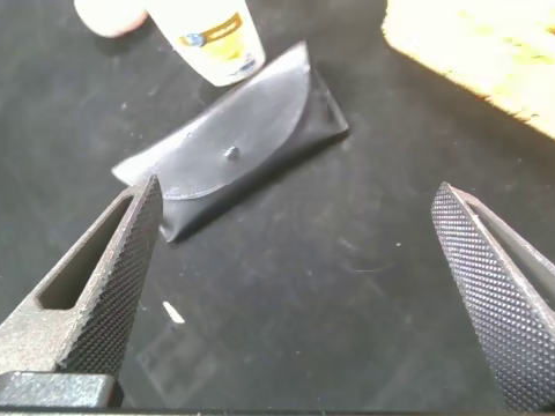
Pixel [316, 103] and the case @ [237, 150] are 6.7 cm apart.
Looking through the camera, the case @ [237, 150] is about 26.3 cm away.
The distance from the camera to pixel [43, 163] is 34.6 cm.
